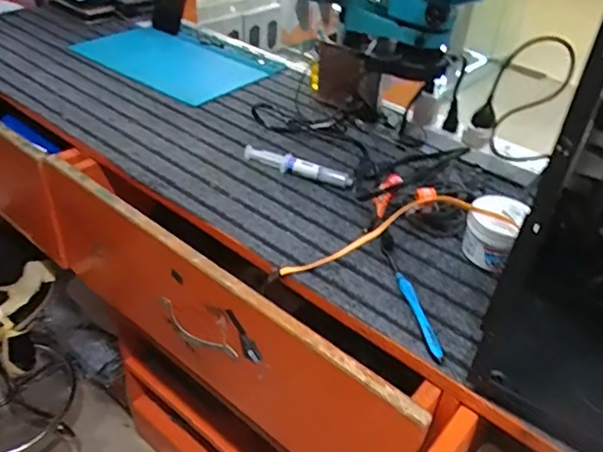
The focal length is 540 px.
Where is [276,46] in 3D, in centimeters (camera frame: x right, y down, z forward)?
(-8.1, -58.0, 175.1)

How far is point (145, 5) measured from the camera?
55.32 inches

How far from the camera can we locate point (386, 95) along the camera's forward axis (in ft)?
3.028

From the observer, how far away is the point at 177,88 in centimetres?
119.6

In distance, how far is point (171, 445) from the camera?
4.010 ft

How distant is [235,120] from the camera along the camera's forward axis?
0.912m

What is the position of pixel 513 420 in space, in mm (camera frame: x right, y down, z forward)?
(187, 171, 468)

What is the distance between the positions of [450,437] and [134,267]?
697 millimetres

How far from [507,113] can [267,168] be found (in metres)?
0.376

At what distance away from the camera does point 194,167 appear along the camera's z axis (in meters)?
0.784

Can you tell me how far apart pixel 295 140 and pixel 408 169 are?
7.95 inches

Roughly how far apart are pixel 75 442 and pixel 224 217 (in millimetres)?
887

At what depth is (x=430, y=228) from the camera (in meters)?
0.672

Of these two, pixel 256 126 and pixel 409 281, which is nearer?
pixel 409 281

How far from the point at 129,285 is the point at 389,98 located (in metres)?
0.589

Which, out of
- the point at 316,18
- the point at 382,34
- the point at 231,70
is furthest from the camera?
the point at 316,18

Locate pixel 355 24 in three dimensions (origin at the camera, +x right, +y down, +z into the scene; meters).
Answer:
(0.088, -0.324, 0.870)

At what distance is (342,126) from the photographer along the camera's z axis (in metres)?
0.860

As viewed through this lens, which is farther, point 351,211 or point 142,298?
point 142,298

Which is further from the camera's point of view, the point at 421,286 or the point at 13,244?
the point at 13,244

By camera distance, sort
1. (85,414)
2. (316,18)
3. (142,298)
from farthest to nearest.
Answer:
(316,18) > (85,414) > (142,298)

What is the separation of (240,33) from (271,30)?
0.149 meters

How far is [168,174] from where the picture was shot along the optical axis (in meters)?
0.775
